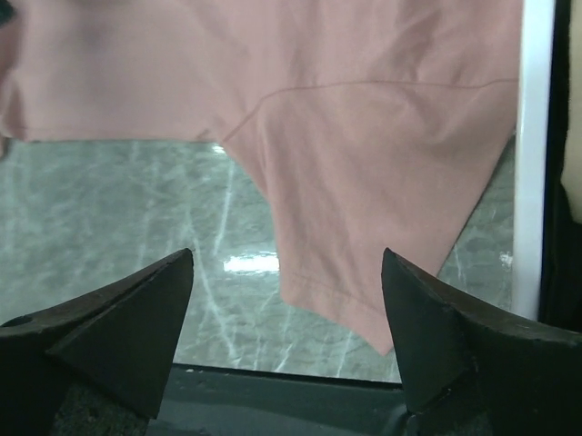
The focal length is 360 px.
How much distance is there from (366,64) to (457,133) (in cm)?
7.5

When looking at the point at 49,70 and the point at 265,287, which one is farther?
the point at 49,70

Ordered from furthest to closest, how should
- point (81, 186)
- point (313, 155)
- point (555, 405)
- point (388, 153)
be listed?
point (81, 186) > point (313, 155) > point (388, 153) > point (555, 405)

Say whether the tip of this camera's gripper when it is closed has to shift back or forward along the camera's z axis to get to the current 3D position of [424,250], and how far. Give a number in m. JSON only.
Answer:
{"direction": "forward", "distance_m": 0.091}

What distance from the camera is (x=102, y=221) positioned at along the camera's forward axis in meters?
0.354

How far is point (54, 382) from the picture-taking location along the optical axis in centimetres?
6.6

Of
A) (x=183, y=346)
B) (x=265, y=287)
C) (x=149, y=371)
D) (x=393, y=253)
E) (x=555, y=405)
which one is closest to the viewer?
(x=555, y=405)

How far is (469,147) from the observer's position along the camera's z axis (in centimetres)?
22.1

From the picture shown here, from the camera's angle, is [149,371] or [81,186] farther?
[81,186]

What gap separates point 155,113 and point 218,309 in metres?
0.179

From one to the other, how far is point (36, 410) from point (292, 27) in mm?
258

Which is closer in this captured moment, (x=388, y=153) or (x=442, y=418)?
(x=442, y=418)

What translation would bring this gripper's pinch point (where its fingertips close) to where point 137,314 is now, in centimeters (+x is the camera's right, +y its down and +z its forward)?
(-4.0, 0.9, -5.0)

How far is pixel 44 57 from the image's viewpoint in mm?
354

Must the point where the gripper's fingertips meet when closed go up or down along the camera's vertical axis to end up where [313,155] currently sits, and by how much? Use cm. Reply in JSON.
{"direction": "up", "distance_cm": 6.3}

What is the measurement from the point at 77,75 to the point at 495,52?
356 mm

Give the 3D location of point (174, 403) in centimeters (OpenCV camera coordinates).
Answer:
(-12.2, 18.4, 34.8)

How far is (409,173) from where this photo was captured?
0.777 feet

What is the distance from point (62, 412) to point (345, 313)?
8.51 inches

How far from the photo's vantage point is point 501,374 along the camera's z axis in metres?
0.060

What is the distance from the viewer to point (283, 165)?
27.1 centimetres

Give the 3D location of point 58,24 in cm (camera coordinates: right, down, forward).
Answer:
(-23.1, -18.6, 34.0)

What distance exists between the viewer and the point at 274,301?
291 mm

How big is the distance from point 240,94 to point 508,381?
262 millimetres

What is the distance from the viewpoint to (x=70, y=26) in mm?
335

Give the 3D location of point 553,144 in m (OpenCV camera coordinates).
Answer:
(0.103, -0.029, 0.142)

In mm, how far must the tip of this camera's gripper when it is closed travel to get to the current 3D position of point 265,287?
150
